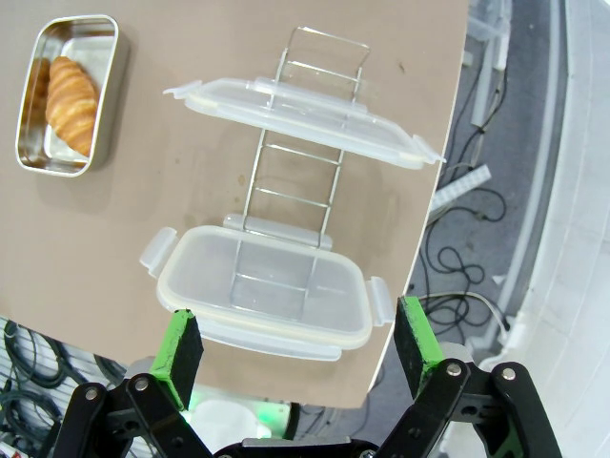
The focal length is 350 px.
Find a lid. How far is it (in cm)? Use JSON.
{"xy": [270, 286], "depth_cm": 30.2}
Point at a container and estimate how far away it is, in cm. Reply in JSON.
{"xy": [90, 40], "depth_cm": 33.0}
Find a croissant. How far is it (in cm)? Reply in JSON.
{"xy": [72, 93], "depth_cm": 30.9}
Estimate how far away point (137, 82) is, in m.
0.350
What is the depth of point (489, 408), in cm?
8.9
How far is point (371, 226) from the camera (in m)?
0.402
